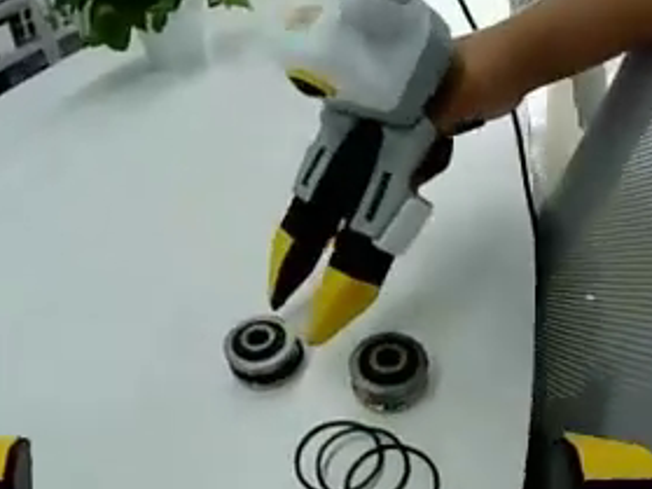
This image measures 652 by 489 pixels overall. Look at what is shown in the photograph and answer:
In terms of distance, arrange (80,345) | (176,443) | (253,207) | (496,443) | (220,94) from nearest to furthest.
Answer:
(496,443)
(176,443)
(80,345)
(253,207)
(220,94)

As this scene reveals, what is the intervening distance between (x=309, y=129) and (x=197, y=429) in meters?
0.362

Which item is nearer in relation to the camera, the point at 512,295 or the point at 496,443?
the point at 496,443

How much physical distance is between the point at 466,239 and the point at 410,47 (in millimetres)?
173

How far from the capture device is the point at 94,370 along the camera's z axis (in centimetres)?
29.1

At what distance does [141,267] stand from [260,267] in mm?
100

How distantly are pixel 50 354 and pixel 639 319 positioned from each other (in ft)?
1.208

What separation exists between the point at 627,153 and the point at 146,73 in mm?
830

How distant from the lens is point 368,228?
252mm

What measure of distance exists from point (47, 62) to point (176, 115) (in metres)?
2.415

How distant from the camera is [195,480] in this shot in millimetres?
226

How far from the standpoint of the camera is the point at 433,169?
26.3 cm

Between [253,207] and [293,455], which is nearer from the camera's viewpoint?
[293,455]

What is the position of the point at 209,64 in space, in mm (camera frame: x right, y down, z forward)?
(-208, -319, 822)

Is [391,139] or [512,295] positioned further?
[512,295]

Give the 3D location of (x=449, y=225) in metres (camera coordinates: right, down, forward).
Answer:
(0.093, -0.014, 0.364)

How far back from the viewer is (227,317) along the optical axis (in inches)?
12.54

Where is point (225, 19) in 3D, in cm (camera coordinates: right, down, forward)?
(-25.7, -57.4, 115.9)

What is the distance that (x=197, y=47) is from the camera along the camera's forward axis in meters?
0.844

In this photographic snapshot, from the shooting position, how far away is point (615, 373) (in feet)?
0.707

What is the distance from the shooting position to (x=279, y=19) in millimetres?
1047

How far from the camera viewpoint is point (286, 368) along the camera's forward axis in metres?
0.271

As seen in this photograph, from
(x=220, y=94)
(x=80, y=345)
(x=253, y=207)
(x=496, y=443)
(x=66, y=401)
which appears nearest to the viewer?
(x=496, y=443)
